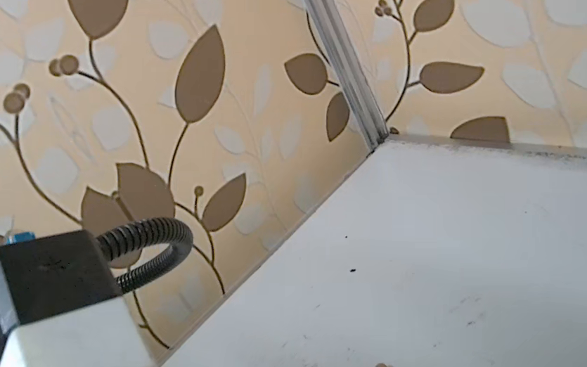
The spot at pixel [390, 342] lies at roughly 57.1 cm from the camera.
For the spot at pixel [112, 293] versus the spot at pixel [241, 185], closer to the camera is the spot at pixel [112, 293].
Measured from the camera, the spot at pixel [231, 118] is 78.4 cm away.
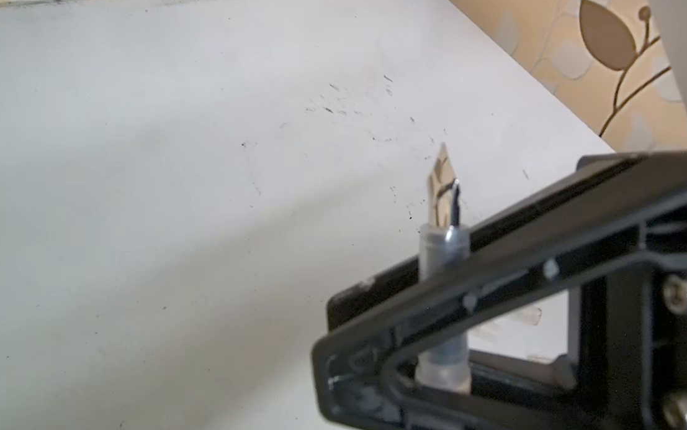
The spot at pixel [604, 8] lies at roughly 52.3 cm from the camera.
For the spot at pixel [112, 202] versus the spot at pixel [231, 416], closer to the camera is the spot at pixel [231, 416].
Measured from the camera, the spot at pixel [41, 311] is 30.3 cm away.
